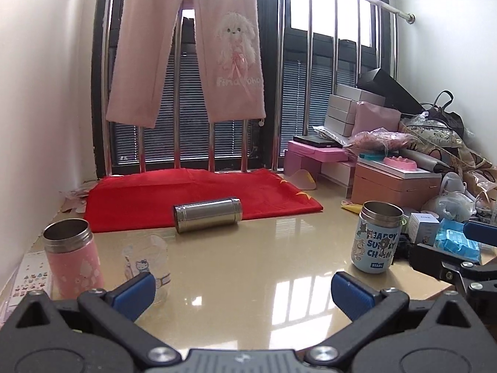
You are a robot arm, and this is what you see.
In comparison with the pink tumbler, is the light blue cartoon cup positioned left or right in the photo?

right

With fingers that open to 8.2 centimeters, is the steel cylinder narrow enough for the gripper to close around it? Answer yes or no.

yes

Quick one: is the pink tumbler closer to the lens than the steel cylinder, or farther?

closer

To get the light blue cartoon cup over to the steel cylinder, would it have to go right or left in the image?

left

